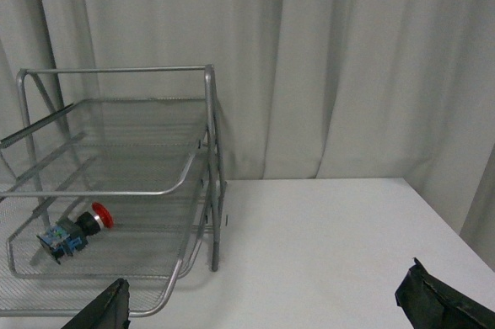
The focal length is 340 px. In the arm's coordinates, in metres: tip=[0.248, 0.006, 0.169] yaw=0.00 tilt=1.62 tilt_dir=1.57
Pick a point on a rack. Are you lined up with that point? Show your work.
Rack: at (151, 194)
Spot straight below the gripper: below the image
Offset right in the image ≈ -0.089 m
Offset up in the image ≈ 0.236 m
Image right, in the arm's axes = (cos(yaw), sin(yaw)) = (cos(0.00), sin(0.00)) = (1.000, 0.000)
Image up, in the arm's axes = (-sin(yaw), cos(yaw)) = (0.000, 1.000)
Move = offset right · image right + offset up · image up = -0.089 · (1.000, 0.000) + 0.236 · (0.000, 1.000) = (-0.089, 0.236) m
Goal = tip + move = (0.248, 0.006) + (-0.089, 0.236) = (0.159, 0.242) m
Distance to move = √((-0.089)² + 0.236²) = 0.252 m
Lined up (within 0.02 m)? 0.252 ≥ 0.02, so no
